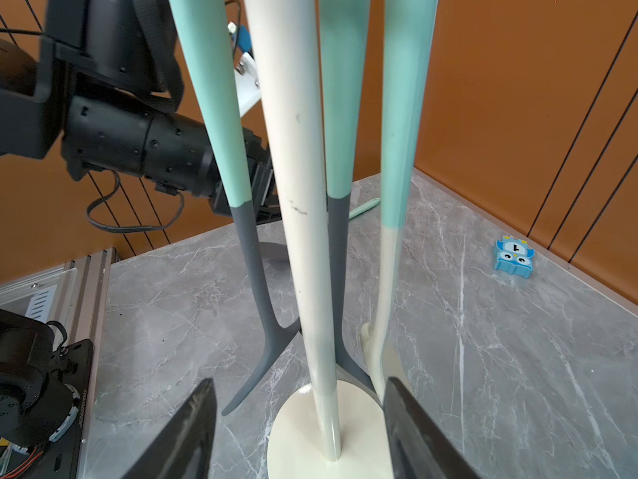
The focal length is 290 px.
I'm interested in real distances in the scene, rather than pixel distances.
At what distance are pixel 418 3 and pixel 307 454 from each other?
14.30 inches

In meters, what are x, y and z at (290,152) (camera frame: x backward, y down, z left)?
(-0.093, -0.026, 0.010)

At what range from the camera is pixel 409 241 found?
0.551 m

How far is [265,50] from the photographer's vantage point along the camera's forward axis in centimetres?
7.5

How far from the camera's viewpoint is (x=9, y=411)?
0.261 metres

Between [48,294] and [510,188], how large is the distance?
0.874 m

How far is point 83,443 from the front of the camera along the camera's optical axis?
0.327 m

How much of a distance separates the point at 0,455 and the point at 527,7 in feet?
2.908

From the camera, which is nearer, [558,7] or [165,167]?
[165,167]

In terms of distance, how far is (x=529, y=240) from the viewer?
1.838ft

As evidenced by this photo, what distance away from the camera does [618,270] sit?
1.556 ft

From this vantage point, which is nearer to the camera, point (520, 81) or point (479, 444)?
point (479, 444)

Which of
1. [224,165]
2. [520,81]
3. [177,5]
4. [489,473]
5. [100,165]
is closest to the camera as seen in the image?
[177,5]

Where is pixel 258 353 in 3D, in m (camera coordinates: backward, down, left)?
(-0.402, 0.146, 0.085)

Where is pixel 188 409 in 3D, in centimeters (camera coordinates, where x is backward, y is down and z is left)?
(-7.7, 4.3, 3.5)

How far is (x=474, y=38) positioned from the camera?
53.5cm

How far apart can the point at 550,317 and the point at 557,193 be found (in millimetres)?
204

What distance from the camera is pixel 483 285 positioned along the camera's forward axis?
47.4cm

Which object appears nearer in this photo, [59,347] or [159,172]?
[159,172]

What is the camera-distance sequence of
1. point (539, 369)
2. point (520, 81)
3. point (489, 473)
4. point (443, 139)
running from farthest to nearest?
point (443, 139)
point (520, 81)
point (539, 369)
point (489, 473)

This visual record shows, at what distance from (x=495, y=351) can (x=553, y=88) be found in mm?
380

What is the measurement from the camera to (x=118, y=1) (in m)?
0.155

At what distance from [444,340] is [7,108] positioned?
0.476m
